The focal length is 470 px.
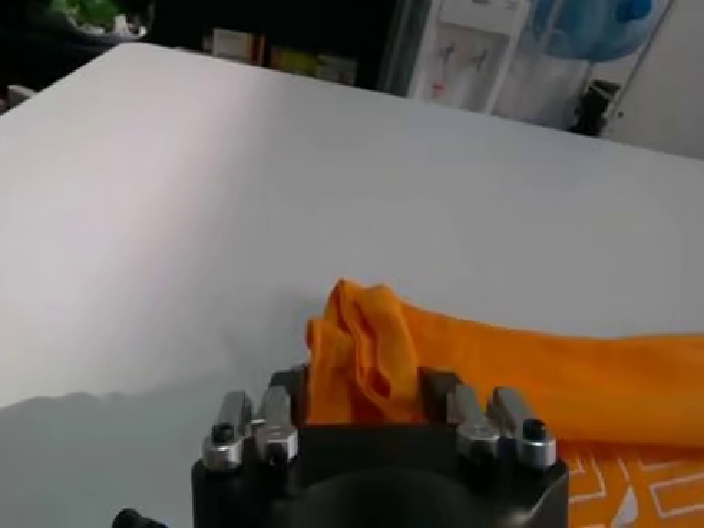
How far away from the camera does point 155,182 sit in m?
0.346

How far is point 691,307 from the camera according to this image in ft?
1.203

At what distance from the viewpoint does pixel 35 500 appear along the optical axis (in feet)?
0.537

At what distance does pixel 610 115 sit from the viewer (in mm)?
1640

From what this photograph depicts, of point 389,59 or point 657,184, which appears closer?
point 657,184

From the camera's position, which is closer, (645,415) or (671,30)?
(645,415)

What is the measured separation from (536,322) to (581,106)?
1844mm

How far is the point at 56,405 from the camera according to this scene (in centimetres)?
19.4

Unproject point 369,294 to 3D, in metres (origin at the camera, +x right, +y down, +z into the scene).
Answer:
(0.009, 0.017, 0.258)

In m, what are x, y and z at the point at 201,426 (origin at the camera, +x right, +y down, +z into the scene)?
(-0.065, 0.070, 0.201)

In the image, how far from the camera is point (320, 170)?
0.419 m

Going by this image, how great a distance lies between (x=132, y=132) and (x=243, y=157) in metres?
0.097

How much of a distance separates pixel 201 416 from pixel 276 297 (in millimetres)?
89

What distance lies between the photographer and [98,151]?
36.5cm

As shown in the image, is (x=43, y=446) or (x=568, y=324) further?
(x=568, y=324)

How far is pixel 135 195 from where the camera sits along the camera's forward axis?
1.072 ft

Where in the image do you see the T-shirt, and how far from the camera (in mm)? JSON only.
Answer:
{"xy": [364, 346], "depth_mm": 255}

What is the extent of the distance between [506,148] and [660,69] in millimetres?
1729
